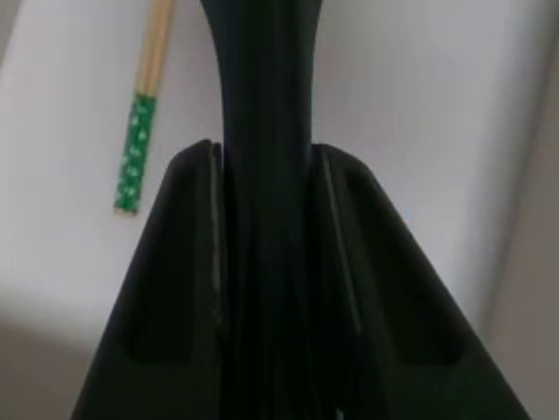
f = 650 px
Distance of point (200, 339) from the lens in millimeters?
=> Judging by eye, point (200, 339) is 86 mm from the camera.
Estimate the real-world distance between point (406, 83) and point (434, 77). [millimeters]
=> The distance from point (406, 83) to point (434, 77) is 18 mm.
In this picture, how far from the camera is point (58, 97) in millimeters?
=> The camera sees point (58, 97) at a depth of 393 mm.
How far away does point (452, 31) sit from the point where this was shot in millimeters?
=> The camera sees point (452, 31) at a depth of 410 mm.
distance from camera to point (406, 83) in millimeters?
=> Point (406, 83) appears at a camera distance of 406 mm.
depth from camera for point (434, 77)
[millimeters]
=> The camera depth at point (434, 77) is 408 mm.
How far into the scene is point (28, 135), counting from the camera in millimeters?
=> Measured from the camera, point (28, 135) is 391 mm away.
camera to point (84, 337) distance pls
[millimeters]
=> Along the camera's viewing axis, point (84, 337) is 386 mm out.
